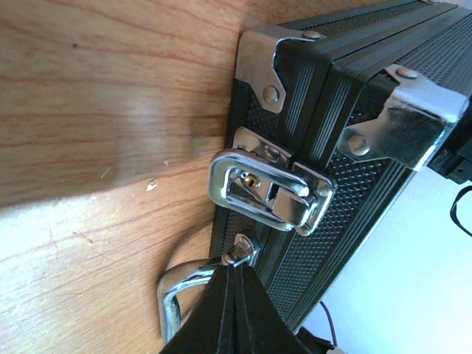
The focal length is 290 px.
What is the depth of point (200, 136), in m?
0.104
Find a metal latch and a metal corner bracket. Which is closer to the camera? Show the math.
Metal latch: at (287, 199), depth ≈ 9.4 cm
Metal corner bracket: at (422, 112), depth ≈ 6.6 cm
Compare the depths: 6.6 < 9.4
Closer: metal corner bracket
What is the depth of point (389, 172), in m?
0.078
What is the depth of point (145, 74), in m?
0.072
